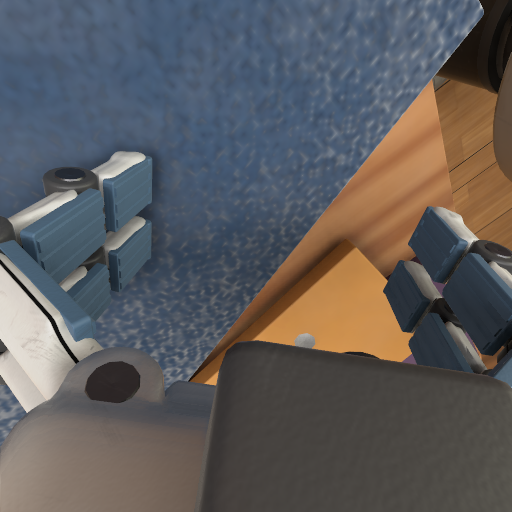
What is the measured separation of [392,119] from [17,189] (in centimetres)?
16.5

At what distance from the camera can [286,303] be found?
0.32 metres

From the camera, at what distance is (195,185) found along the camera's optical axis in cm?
15.0

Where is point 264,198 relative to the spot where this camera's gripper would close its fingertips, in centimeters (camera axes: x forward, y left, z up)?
(1.8, 0.4, 1.6)

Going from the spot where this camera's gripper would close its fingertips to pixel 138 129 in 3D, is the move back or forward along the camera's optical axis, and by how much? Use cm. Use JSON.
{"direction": "back", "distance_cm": 2.1}

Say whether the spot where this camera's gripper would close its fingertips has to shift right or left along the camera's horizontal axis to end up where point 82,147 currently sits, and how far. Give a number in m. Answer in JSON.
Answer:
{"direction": "left", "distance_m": 0.072}

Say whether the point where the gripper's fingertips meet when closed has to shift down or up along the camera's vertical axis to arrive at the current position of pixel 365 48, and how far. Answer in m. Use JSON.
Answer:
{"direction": "up", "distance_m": 0.073}

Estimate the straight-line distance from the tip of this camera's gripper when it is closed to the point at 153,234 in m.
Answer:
0.06

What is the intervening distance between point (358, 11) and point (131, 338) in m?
0.19

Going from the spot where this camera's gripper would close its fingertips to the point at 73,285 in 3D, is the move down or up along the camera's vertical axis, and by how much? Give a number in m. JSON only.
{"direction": "down", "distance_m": 0.021}

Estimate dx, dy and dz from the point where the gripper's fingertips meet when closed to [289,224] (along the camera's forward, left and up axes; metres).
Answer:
(0.033, -0.010, 0.005)

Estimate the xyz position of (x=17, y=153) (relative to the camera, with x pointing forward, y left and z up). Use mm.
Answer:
(120, 84, 36)

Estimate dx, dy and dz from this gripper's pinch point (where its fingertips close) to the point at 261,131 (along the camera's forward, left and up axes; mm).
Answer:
(-3, 5, 41)

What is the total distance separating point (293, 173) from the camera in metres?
0.16

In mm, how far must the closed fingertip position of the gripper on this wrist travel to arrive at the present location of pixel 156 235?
55

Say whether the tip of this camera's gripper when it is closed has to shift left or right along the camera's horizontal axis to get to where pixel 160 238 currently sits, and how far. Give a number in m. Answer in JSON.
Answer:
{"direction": "left", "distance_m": 0.053}

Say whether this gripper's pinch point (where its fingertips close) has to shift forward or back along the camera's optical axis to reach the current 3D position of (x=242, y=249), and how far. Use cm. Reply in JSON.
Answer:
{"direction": "forward", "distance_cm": 3.3}

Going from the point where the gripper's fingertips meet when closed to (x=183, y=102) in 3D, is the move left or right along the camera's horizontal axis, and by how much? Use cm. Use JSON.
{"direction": "left", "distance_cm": 3.5}

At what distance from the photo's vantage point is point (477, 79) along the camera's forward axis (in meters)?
0.46

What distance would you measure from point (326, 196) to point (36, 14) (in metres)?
0.14
